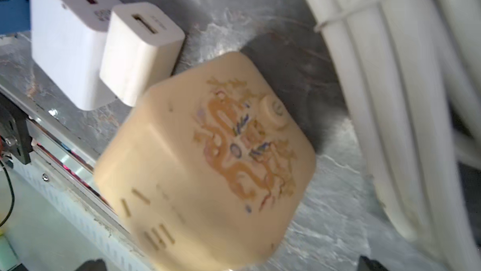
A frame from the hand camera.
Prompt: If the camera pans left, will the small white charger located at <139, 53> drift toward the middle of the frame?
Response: Yes.

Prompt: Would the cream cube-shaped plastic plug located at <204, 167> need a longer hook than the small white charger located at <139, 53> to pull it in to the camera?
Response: No.

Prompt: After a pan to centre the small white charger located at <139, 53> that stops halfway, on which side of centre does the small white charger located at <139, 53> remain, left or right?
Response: Left.

